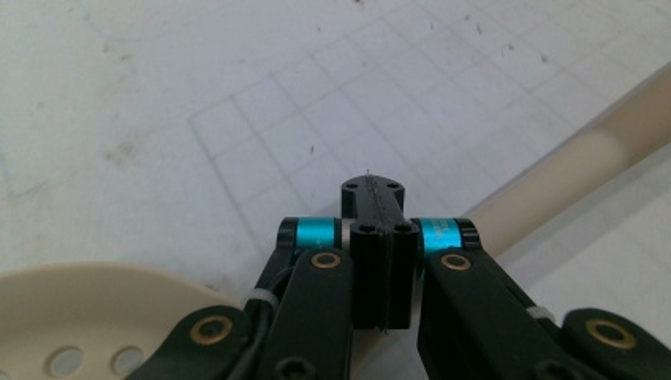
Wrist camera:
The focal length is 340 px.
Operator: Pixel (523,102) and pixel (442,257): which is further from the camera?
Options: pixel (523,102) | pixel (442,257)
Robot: pixel (523,102)
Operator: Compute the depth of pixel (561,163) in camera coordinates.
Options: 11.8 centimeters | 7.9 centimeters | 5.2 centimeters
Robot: 11.8 centimeters
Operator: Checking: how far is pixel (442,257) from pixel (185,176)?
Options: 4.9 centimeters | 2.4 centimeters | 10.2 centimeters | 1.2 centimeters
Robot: 10.2 centimeters
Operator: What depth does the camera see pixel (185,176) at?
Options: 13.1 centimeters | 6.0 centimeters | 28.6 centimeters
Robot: 13.1 centimeters
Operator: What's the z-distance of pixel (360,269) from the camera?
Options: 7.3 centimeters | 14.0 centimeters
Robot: 7.3 centimeters
